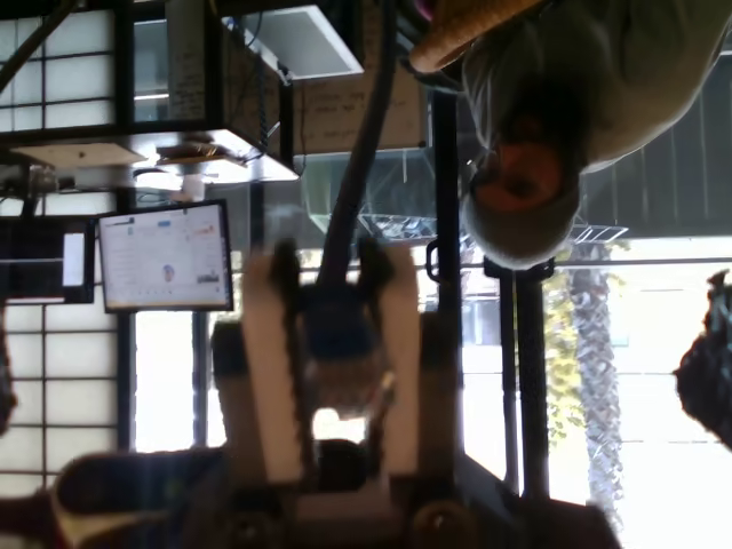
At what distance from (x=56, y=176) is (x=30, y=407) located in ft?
2.977

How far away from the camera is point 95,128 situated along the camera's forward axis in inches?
67.20

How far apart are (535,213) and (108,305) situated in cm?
154.2

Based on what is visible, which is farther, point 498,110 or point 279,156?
point 279,156

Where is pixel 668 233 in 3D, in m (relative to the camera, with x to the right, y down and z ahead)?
(1.350, -0.200, 3.105)

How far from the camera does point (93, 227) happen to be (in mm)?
2259

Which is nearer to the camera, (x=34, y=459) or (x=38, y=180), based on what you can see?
(x=38, y=180)

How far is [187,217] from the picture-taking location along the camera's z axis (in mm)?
2081

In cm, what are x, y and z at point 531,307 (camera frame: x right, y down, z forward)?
(58.0, 9.6, 240.5)

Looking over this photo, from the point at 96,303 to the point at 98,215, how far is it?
321 millimetres

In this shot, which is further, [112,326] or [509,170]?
[112,326]

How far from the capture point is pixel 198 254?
2.053 metres

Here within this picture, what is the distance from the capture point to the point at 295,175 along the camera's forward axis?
2.191m

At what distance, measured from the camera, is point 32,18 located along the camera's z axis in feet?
8.403

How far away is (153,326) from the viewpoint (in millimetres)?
2628

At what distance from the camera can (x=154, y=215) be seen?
2142mm

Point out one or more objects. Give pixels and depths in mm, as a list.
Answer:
- monitor (164, 257): 2116 mm
- person (571, 92): 1188 mm

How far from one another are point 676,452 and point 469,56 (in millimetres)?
2338
